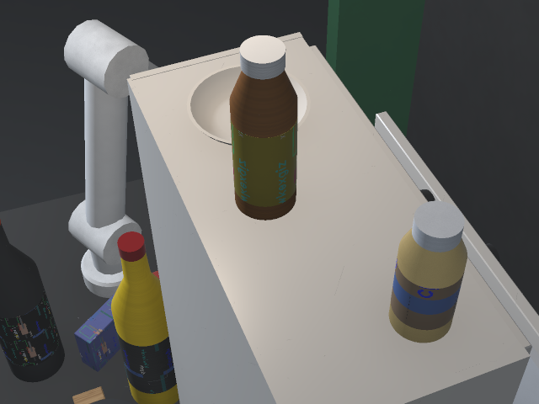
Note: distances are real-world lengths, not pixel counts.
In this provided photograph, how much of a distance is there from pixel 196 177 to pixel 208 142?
40 millimetres

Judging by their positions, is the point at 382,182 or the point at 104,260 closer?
the point at 382,182

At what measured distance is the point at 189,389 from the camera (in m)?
1.018

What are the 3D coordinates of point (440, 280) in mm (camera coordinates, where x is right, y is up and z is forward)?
(104, -48, 539)

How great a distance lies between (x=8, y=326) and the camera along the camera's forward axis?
1.116 meters

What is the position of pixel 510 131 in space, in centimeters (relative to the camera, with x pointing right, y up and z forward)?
(33.9, 9.9, 124.6)

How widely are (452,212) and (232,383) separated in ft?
0.852

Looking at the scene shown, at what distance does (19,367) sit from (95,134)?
33.3cm

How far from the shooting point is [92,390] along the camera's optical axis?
1.178 metres

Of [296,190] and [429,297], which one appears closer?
[429,297]

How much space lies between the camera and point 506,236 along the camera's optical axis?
133.6 centimetres

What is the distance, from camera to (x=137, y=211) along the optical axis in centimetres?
142.5

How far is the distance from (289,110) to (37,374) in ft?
2.455

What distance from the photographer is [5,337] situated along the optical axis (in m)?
1.136

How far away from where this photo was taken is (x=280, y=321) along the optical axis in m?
0.601

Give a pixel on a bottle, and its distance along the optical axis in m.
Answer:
[264, 131], 0.598 m

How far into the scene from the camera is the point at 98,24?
1.081 meters

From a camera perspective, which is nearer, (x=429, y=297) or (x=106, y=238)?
(x=429, y=297)
